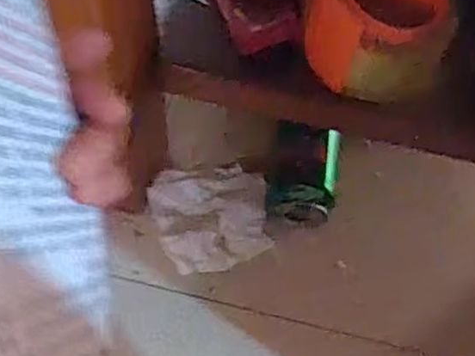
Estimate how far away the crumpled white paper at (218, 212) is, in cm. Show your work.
Opposite edges: (146, 212), (266, 212)
Real size ≈ 11.7 cm
Apparent size = 266 - 146 = 120 px
Focal length ≈ 660 px
Distance from the camera = focal length * real size / apparent size = 660 * 11.7 / 120 = 64.3 cm
